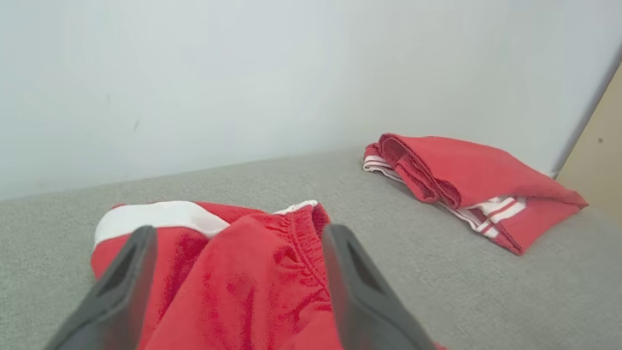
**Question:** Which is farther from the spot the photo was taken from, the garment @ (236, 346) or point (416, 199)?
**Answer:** point (416, 199)

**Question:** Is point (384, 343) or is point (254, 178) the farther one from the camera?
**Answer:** point (254, 178)

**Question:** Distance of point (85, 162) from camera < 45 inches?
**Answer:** yes

